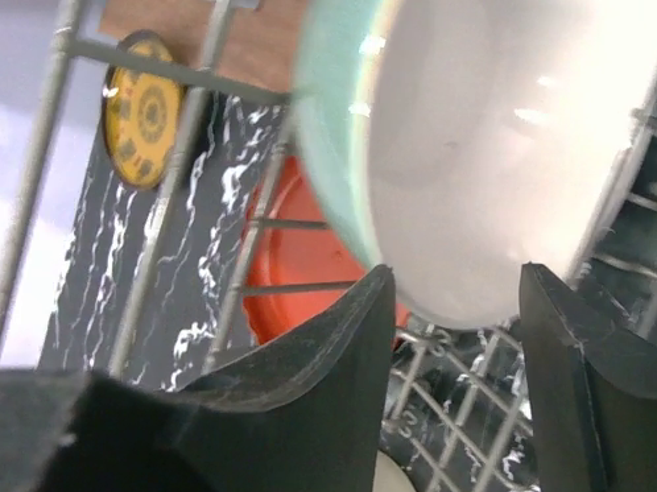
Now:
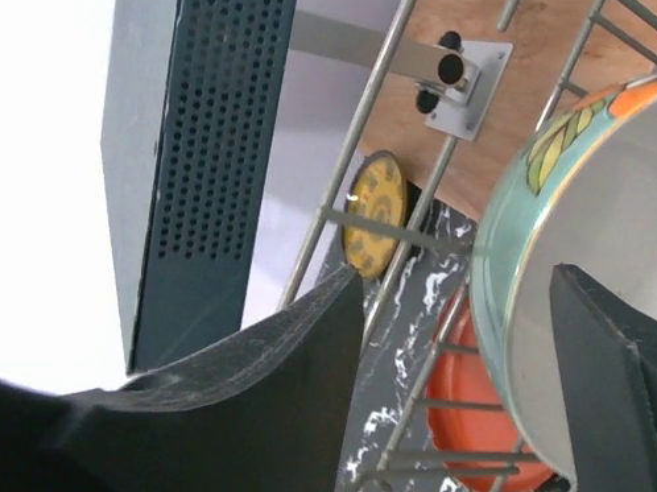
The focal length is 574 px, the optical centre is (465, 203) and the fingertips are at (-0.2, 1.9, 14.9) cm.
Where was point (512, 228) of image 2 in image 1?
[341, 49]
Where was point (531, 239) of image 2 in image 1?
[369, 62]
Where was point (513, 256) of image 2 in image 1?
[351, 87]
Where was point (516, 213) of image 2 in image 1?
[343, 27]
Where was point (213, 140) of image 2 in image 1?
out of view
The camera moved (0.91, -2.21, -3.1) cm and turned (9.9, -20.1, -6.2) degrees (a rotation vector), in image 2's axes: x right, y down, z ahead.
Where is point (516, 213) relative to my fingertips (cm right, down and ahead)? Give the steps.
In image 1: (343, 27)
Lens distortion: small
With the camera's turn undone = (343, 27) rotated by (-9.9, 20.1, 6.2) degrees = (561, 132)
Shift in y = 132 - 213 = -81 px
Pixels from centre = 132 - 203 = -71 px
Depth = (focal length × move down - pixels from centre × move ahead) / shift = (574 × (-2.21) - (-71) × (-3.1)) / (-81) = (-1268.54 - 220.1) / (-81) = -1488.64 / (-81) = 18.4 cm
Right of the camera = (x - centre x) × depth / focal length = (516 - 465) × 18.4 / 574 = 1.6 cm
Down from the camera = (y - centre y) × depth / focal length = (213 - 203) × 18.4 / 574 = 0.3 cm
Offset = (right, down, depth) - fingertips = (1.6, 0.3, 18.4) - (-0.2, 1.9, 14.9) = (1.8, -1.6, 3.5) cm
Between the fingers? no
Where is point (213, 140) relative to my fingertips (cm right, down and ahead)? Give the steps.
In image 1: out of view, so can't triangulate
Estimated depth ≈ 22.9 cm
Right of the camera = (x - centre x) × depth / focal length = (213 - 465) × 22.9 / 574 = -10.1 cm
Down from the camera = (y - centre y) × depth / focal length = (140 - 203) × 22.9 / 574 = -2.5 cm
Offset = (right, down, depth) - fingertips = (-10.1, -2.5, 22.9) - (-0.2, 1.9, 14.9) = (-9.9, -4.4, 8.0) cm
Between the fingers? no
